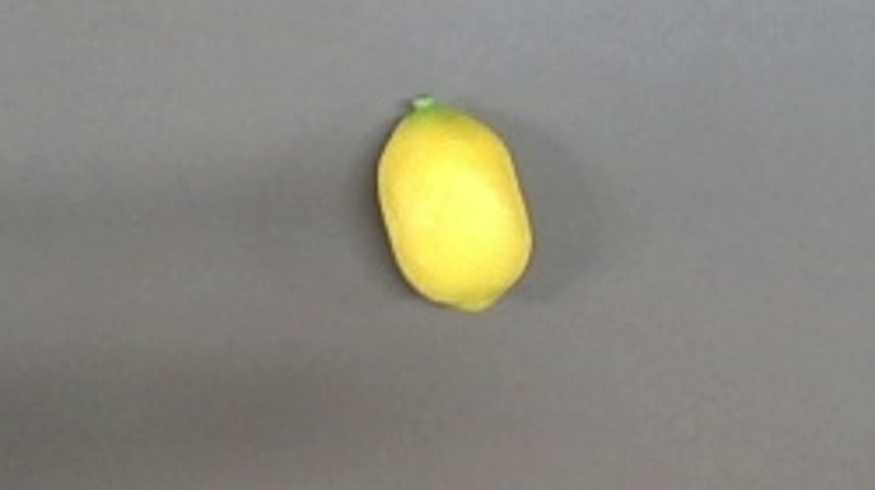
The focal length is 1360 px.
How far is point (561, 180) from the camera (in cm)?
60.6
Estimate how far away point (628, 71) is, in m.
0.598
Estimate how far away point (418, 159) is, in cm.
55.4
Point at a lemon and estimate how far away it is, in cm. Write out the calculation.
Position in the image: (453, 208)
Edge pixels: (422, 98), (482, 310)
Span in pixels = √((482 − 422)² + (310 − 98)²) = 220 px
True span ≈ 9.3 cm
Depth = focal length × true span / span in pixels = 1360 × 9.3 / 220 = 57.5 cm
